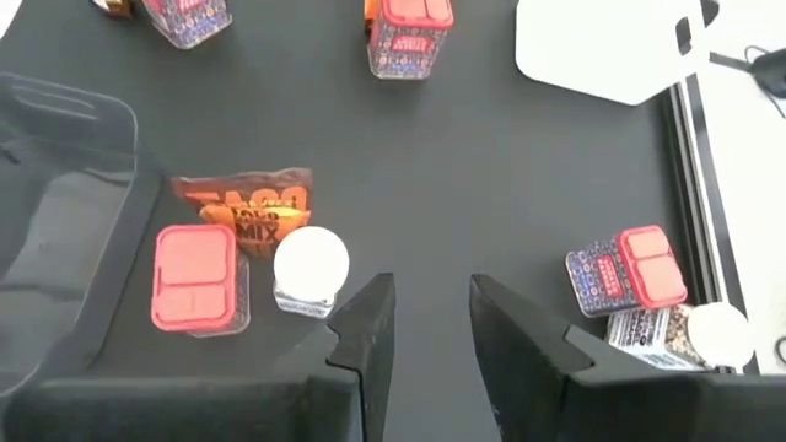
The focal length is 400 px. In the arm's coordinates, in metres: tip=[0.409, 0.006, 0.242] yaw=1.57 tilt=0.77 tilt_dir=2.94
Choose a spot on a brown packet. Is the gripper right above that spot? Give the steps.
Brown packet: pixel (254, 201)
Going straight down, the gripper lands at: (350, 353)
Error right in the image ≈ -0.074 m
Error up in the image ≈ 0.083 m
Image right, in the arm's axes = (cos(yaw), sin(yaw)) = (cos(1.57), sin(1.57)) = (0.001, 1.000)
Image up, in the arm's axes = (-sin(yaw), cos(yaw)) = (-1.000, 0.001)
Move = error right * image right + error up * image up = -0.074 * (0.001, 1.000) + 0.083 * (-1.000, 0.001) = (-0.083, -0.074) m
Goal = tip + move = (0.409, 0.006) + (-0.083, -0.074) = (0.326, -0.068) m
Distance to move = sqrt((-0.083)^2 + (-0.074)^2) = 0.111 m
Lined up (within 0.02 m)? 0.111 >= 0.02, so no
